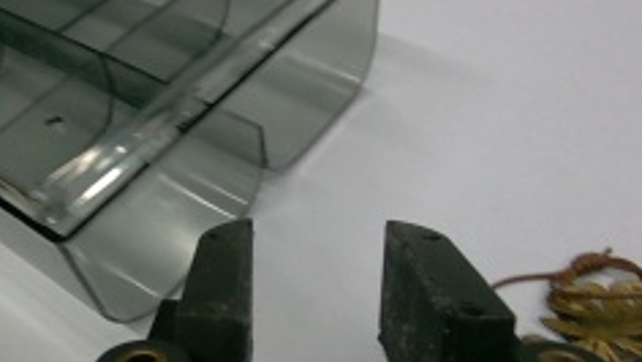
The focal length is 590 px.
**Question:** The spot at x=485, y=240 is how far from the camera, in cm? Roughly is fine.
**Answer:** It's 16 cm away.

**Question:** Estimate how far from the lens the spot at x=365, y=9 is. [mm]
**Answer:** Estimated at 178 mm.

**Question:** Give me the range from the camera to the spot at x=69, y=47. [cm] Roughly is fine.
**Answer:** It's roughly 18 cm from the lens.

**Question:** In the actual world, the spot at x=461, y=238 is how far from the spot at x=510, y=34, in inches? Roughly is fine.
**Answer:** They're about 4 in apart.

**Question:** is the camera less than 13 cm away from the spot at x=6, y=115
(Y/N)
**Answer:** N

